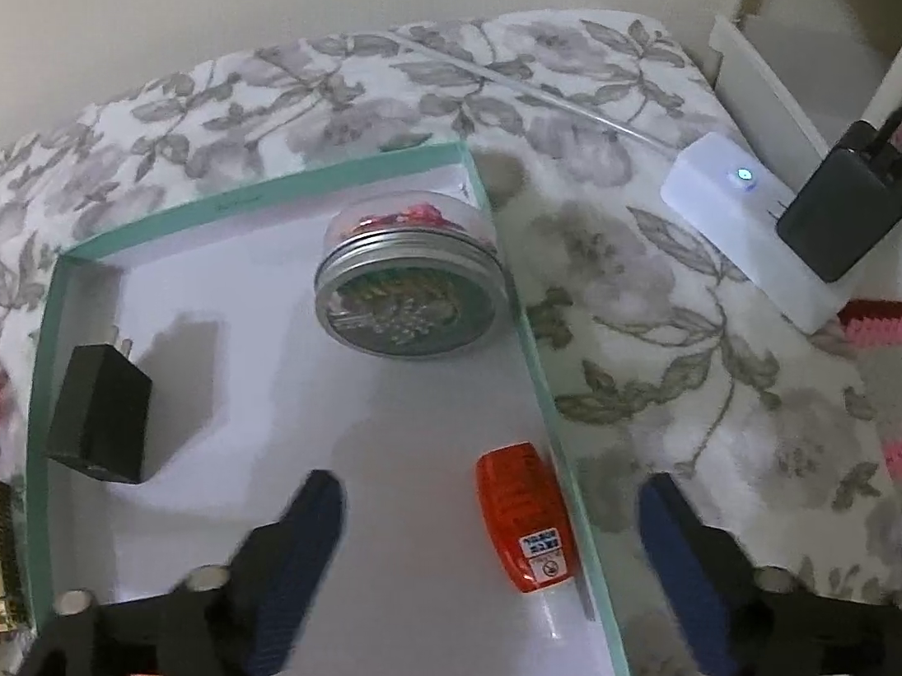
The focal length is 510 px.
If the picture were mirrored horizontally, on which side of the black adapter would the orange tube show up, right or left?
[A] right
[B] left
A
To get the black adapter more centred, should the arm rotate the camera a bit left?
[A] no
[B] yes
A
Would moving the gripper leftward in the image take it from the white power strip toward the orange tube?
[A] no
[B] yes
B
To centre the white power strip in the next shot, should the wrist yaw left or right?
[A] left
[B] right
B
